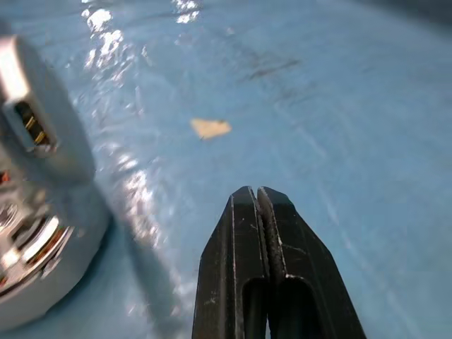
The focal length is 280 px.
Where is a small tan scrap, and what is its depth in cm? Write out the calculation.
Position in the image: (210, 127)
Opposite edges: (193, 128), (231, 128)
Size in the image = 231 - 193 = 38 px
Physical size ~ 3.0 cm
Depth = focal length * physical size / size in the image = 280 * 3.0 / 38 = 22.1 cm
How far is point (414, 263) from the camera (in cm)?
14.3
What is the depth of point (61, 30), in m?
0.367
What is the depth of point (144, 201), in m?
0.177
